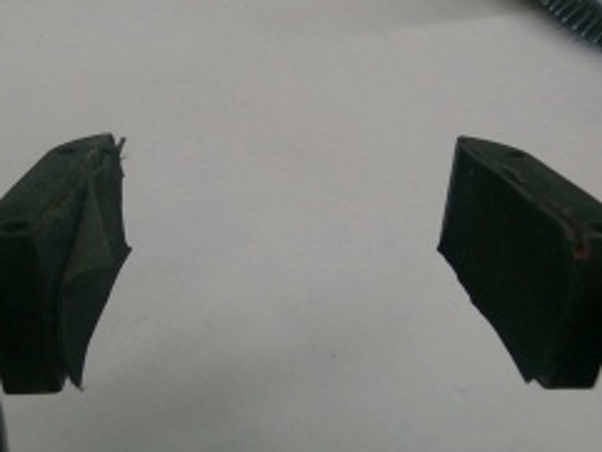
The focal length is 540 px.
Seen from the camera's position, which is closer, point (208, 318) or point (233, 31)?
point (208, 318)

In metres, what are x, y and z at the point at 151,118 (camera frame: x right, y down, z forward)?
(-0.060, -0.043, 0.213)

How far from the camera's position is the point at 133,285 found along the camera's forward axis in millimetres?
160

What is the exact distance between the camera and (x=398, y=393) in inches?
6.10

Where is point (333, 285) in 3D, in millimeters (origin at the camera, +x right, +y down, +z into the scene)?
(10, 19, 176)

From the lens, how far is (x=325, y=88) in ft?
0.827

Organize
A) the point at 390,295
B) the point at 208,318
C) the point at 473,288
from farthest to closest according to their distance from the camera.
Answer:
the point at 390,295, the point at 208,318, the point at 473,288

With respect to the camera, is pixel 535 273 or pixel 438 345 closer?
pixel 535 273

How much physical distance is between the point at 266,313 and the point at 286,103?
0.360 ft

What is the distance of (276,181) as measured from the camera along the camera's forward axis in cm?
20.3

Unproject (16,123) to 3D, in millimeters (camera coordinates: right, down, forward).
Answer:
(-107, -39, 195)

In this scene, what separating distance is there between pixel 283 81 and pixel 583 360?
19.3cm

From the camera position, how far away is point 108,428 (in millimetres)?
131

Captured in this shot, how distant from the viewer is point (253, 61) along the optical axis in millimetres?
256

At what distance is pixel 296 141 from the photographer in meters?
0.221

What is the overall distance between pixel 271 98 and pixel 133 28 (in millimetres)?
81

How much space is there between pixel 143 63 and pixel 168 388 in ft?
0.508

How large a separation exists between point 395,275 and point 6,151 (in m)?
0.143

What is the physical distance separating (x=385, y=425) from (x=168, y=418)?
0.057m

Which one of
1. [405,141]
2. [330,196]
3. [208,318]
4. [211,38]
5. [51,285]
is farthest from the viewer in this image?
[211,38]

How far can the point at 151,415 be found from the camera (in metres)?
0.135

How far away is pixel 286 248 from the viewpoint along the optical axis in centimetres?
18.2

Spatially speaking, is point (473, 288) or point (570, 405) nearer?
point (473, 288)
